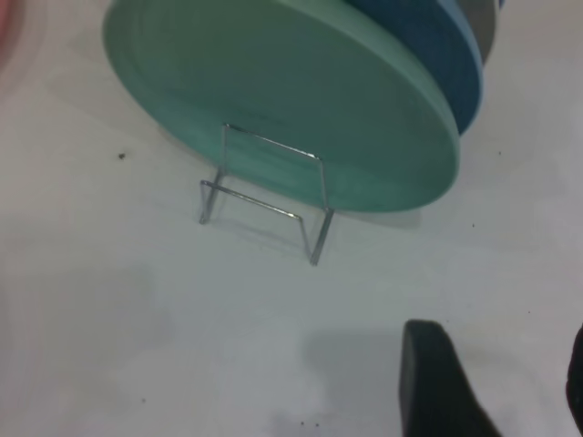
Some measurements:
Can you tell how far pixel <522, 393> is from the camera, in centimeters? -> 37.3 cm.
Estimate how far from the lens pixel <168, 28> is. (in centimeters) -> 28.5 cm.
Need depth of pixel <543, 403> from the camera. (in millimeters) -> 371 mm.
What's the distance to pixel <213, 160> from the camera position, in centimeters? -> 39.7 cm.
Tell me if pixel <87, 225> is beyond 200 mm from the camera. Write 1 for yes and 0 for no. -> 1
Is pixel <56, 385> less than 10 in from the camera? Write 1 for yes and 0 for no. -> 0
